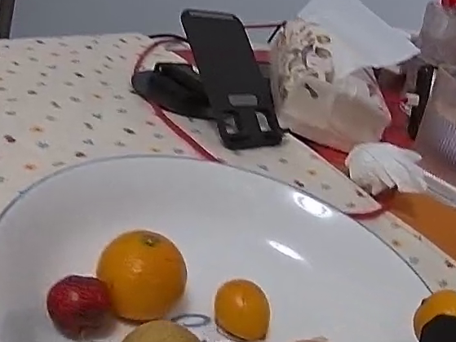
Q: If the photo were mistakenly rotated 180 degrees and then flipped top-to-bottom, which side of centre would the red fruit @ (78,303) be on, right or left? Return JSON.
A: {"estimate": "right"}
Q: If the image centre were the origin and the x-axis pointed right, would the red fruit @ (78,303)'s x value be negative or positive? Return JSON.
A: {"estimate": "negative"}
